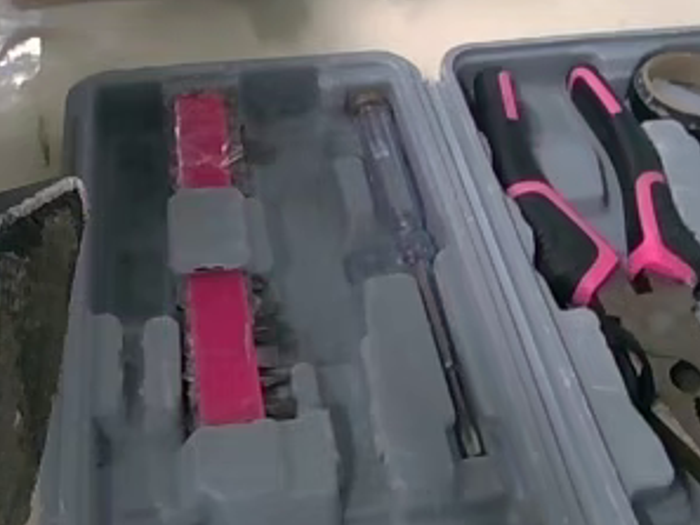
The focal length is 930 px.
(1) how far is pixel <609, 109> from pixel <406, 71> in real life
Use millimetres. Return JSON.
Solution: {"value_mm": 68}
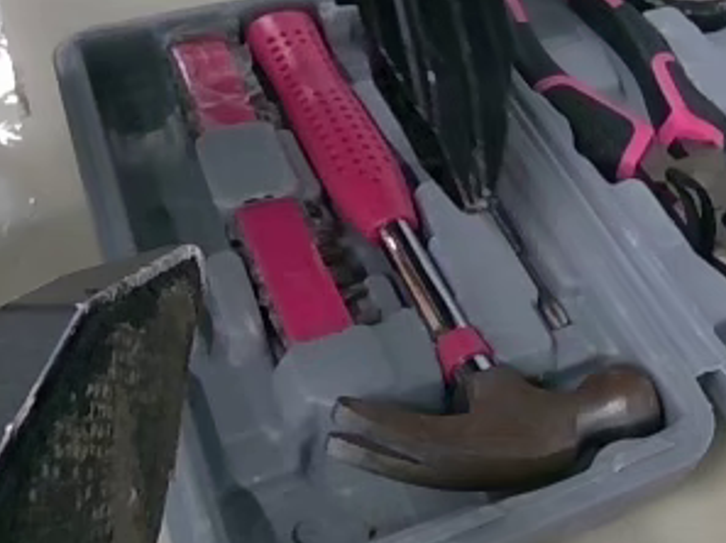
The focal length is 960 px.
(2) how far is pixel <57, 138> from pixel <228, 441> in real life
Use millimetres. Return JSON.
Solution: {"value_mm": 132}
